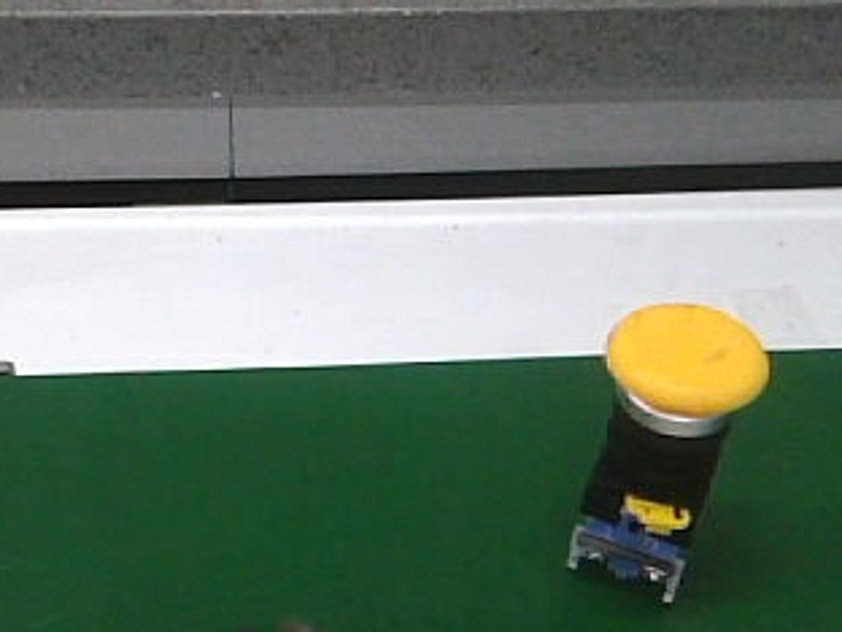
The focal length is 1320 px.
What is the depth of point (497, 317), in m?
0.560
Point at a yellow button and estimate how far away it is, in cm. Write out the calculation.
Location: (686, 360)
Opposite edges: (608, 360), (767, 360)
Size in pixels = 767 − 608 = 159 px
Physical size ≈ 3.7 cm
Distance from the camera = focal length × physical size / size in pixels = 1320 × 3.7 / 159 = 30.7 cm
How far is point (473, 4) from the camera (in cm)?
55.7
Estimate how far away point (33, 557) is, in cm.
37.4
